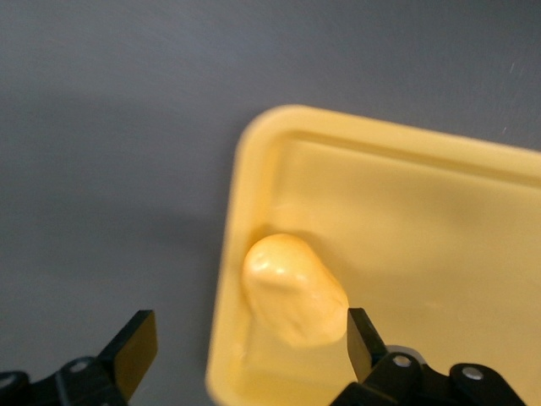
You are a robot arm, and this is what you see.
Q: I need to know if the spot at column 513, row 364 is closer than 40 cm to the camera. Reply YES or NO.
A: YES.
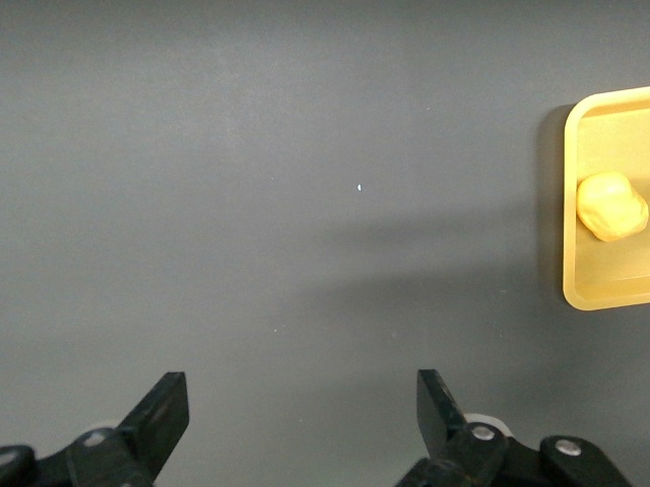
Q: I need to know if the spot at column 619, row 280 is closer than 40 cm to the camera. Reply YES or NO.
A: NO.
